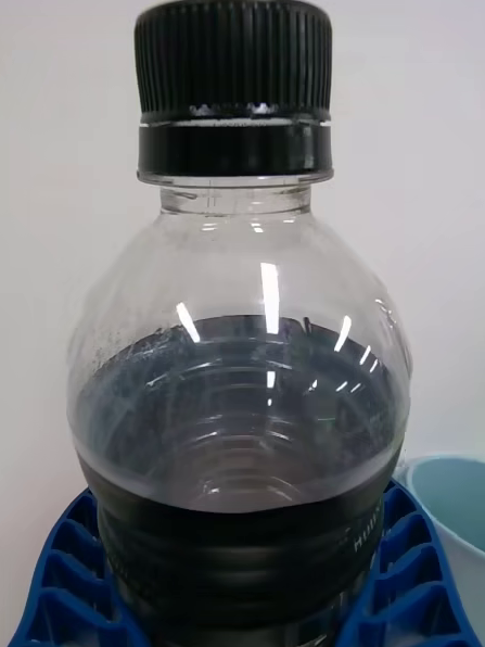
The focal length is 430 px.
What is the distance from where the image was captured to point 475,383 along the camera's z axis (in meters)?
0.406

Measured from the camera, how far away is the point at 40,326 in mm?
301

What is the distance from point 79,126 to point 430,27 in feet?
0.874

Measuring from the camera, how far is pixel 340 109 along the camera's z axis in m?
0.317

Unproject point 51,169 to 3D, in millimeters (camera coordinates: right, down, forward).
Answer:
(-125, -101, 281)

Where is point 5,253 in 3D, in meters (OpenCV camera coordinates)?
(-0.158, -0.047, 0.285)

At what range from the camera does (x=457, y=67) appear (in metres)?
0.329

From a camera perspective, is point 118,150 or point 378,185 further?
point 378,185

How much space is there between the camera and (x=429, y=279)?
1.205ft

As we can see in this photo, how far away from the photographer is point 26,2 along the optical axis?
258 mm

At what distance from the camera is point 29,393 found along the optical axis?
310mm

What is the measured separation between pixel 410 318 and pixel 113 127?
0.915 feet

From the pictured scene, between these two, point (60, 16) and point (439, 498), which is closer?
point (60, 16)

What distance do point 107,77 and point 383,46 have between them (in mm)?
200

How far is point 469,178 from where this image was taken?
35.4cm

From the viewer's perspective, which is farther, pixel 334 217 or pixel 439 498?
pixel 439 498

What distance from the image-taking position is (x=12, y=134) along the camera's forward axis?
0.271 meters

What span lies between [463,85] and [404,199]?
9.8 cm

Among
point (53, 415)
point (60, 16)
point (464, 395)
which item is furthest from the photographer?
point (464, 395)

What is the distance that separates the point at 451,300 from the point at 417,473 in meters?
0.168

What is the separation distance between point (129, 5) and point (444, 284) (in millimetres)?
316

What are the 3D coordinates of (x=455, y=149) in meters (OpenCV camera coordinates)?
(0.173, -0.142, 0.345)

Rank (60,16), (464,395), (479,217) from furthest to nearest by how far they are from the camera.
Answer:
1. (464,395)
2. (479,217)
3. (60,16)
